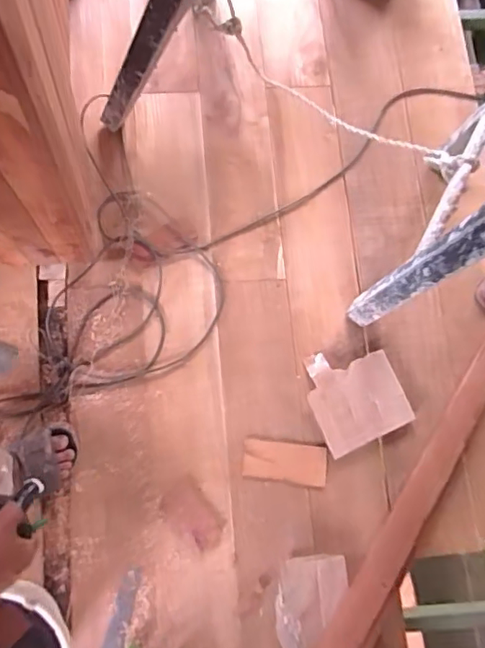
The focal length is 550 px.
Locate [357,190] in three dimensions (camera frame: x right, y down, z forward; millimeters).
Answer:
(276, -337, 1359)

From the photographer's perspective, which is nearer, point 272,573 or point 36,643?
point 36,643

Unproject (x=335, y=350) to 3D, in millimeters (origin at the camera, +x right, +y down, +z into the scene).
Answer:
(203, 47, 1321)

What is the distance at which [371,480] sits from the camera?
1281mm

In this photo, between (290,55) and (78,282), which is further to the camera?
(290,55)

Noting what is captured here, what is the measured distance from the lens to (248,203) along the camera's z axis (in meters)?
1.318

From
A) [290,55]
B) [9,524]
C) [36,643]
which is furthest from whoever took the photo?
[290,55]

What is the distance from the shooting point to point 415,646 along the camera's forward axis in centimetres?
128.4

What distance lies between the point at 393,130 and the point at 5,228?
1.018 metres

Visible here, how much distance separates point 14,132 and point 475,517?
119.2 cm

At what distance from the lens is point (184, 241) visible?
1.281m

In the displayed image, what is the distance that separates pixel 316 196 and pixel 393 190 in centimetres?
19.4

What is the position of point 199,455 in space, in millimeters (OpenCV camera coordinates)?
(-103, 275, 1252)

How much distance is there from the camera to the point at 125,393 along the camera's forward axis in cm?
124.9

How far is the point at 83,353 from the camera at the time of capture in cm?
123.7

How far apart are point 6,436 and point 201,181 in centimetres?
73.4

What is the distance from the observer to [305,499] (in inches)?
50.43

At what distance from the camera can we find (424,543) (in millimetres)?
1297

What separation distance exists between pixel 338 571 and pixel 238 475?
25.9 cm

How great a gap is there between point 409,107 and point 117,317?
918mm

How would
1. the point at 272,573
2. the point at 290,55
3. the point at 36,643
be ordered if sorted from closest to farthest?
the point at 36,643 → the point at 272,573 → the point at 290,55

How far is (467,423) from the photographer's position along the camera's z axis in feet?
4.426
